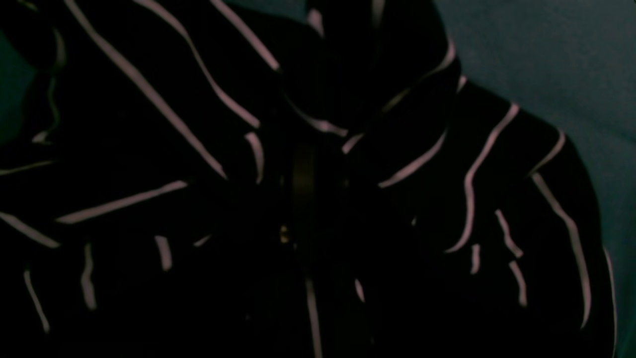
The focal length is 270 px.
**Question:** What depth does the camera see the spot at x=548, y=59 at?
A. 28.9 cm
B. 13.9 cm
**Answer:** B. 13.9 cm

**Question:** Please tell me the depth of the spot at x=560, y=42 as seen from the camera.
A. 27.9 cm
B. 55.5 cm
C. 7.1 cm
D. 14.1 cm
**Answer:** D. 14.1 cm

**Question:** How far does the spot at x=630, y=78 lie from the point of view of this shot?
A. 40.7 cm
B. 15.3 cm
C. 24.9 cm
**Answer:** B. 15.3 cm

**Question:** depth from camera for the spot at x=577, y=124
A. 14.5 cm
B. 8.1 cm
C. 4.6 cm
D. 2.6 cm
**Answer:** A. 14.5 cm

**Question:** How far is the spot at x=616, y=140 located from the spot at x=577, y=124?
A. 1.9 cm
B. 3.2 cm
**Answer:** B. 3.2 cm

